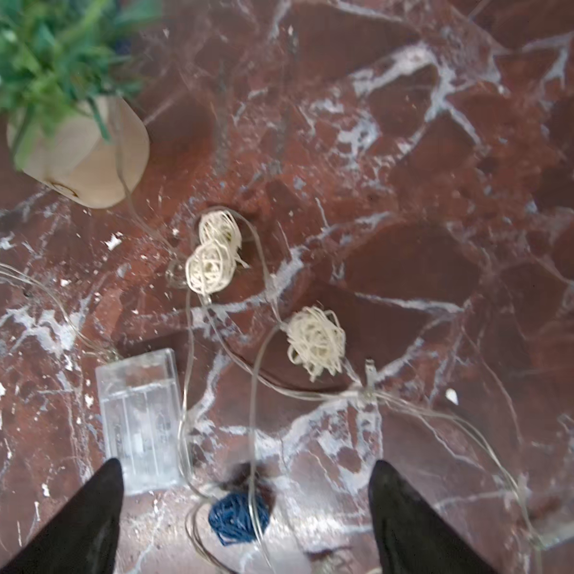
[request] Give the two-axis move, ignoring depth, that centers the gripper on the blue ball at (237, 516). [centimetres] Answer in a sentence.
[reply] The move is 0.4 centimetres to the left and 9.9 centimetres down.
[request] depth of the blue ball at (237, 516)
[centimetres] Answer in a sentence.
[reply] Its depth is about 18.0 centimetres.
